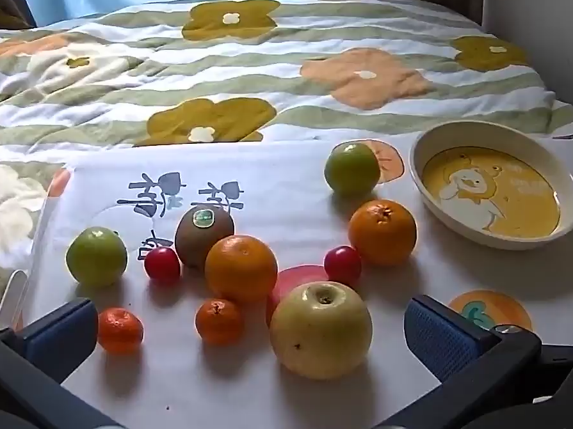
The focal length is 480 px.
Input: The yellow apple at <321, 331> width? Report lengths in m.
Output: 0.073 m
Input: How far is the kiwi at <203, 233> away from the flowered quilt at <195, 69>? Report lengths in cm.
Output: 78.8 cm
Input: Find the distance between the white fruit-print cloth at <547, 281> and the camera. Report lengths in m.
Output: 0.384 m
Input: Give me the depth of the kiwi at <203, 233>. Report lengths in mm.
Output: 408 mm
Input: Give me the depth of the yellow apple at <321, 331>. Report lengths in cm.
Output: 30.7 cm
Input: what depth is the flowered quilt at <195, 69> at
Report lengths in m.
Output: 1.116 m
